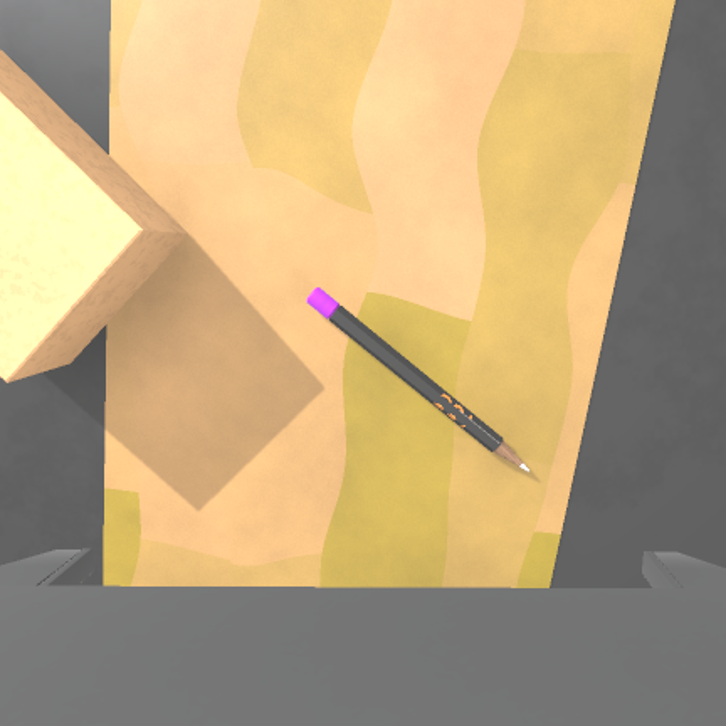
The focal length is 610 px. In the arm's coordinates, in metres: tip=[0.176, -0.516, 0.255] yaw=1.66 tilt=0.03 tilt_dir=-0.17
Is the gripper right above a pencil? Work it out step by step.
Pencil: pixel (410, 375)
Spot straight below the gripper: (405, 373)
Error right in the image: about 0.003 m
Error up in the image: about -0.001 m
Image right, in the arm's axes = (cos(yaw), sin(yaw)) = (cos(1.66), sin(1.66)) = (-0.089, 0.996)
Image up, in the arm's axes = (-sin(yaw), cos(yaw)) = (-0.996, -0.089)
Move = error right * image right + error up * image up = 0.003 * (-0.089, 0.996) + (-0.001) * (-0.996, -0.089) = (0.001, 0.003) m
New position = tip + move = (0.176, -0.516) + (0.001, 0.003) = (0.177, -0.513) m
Length of the move = sqrt(0.001^2 + 0.003^2) = 0.003 m
Lined up (within 0.02 m)? 0.003 < 0.02, so yes
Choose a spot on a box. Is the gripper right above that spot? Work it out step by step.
Box: pixel (41, 222)
Spot straight below the gripper: (405, 373)
Error right in the image: about -0.141 m
Error up in the image: about 0.066 m
Image right, in the arm's axes = (cos(yaw), sin(yaw)) = (cos(1.66), sin(1.66)) = (-0.089, 0.996)
Image up, in the arm's axes = (-sin(yaw), cos(yaw)) = (-0.996, -0.089)
Move = error right * image right + error up * image up = -0.141 * (-0.089, 0.996) + 0.066 * (-0.996, -0.089) = (-0.053, -0.146) m
New position = tip + move = (0.176, -0.516) + (-0.053, -0.146) = (0.123, -0.662) m
Length of the move = sqrt((-0.053)^2 + (-0.146)^2) = 0.155 m
Lined up (within 0.02 m)? 0.155 >= 0.02, so no
